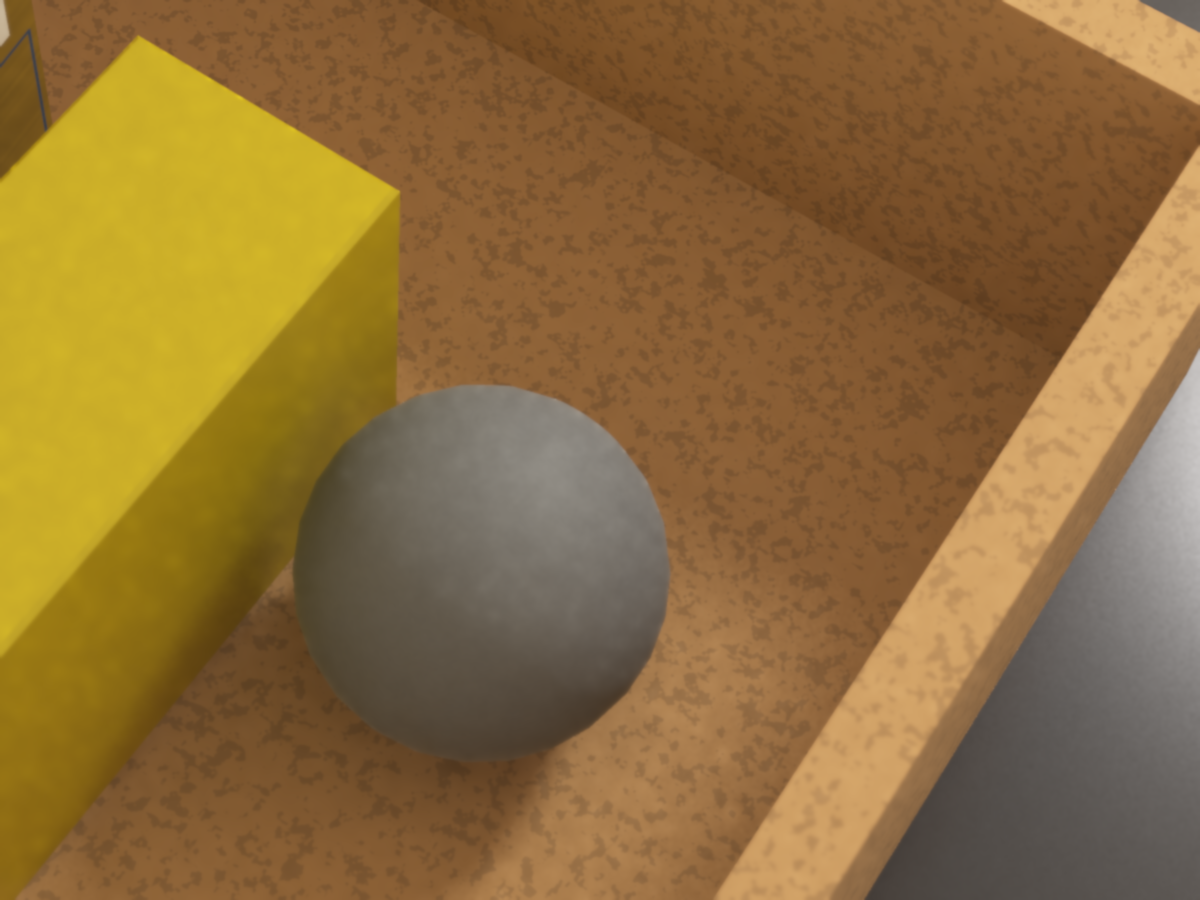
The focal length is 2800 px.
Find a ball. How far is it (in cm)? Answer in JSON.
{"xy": [481, 573], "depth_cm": 36.6}
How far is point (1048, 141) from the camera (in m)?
0.41
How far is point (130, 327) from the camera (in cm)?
36.0
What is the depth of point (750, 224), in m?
0.46
